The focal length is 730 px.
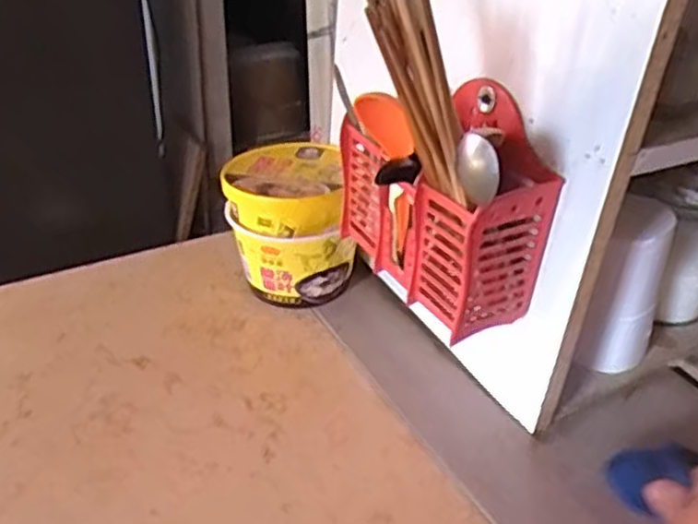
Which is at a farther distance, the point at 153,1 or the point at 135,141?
the point at 135,141

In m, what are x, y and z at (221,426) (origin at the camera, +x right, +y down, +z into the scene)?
(-0.104, 0.134, 0.592)

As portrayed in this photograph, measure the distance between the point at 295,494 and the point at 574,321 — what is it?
9.46 inches

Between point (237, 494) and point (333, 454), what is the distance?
79 millimetres

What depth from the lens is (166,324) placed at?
699 millimetres

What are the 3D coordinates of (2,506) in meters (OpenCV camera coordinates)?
(-0.251, 0.177, 0.526)

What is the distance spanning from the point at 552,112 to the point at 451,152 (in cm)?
8.6

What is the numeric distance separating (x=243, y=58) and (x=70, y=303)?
104.8cm

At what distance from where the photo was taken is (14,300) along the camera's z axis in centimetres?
72.4

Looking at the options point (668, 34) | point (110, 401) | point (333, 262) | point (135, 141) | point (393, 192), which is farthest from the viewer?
point (135, 141)

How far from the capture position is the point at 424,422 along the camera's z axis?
1.974ft

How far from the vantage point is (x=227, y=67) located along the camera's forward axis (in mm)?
1615

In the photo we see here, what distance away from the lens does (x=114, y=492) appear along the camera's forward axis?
0.542 meters

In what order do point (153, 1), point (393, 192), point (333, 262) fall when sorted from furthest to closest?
point (153, 1), point (333, 262), point (393, 192)

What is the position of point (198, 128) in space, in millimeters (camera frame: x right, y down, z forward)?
(-340, -301, 1642)

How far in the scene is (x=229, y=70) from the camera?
161.9 centimetres

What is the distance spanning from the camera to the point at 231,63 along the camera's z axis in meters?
1.619

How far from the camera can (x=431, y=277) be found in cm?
55.5

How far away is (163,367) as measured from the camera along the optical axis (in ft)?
2.153

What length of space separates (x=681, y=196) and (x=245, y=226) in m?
0.380

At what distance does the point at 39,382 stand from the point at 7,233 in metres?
1.053

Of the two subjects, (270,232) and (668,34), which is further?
(270,232)

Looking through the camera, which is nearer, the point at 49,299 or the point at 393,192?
the point at 393,192
